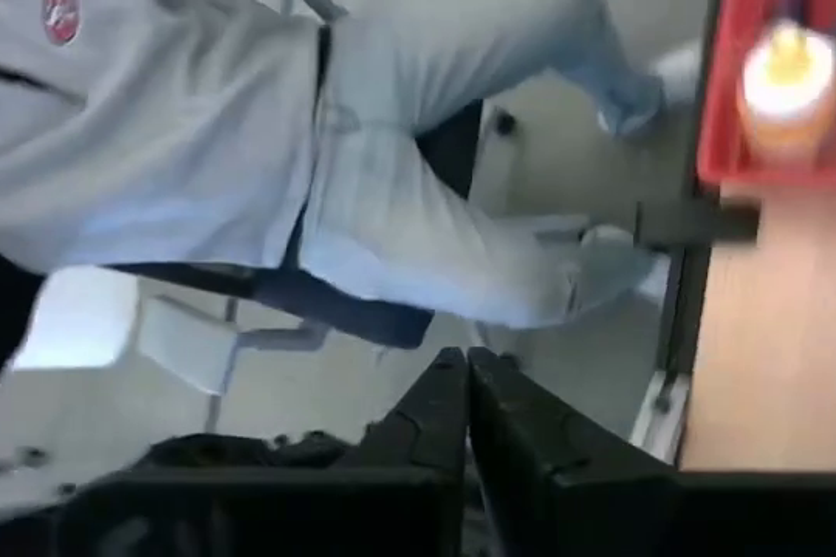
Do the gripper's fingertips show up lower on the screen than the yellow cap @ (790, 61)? yes
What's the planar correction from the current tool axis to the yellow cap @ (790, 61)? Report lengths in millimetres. 125 to the right, 67 up
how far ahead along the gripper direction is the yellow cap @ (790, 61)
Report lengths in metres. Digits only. 0.099
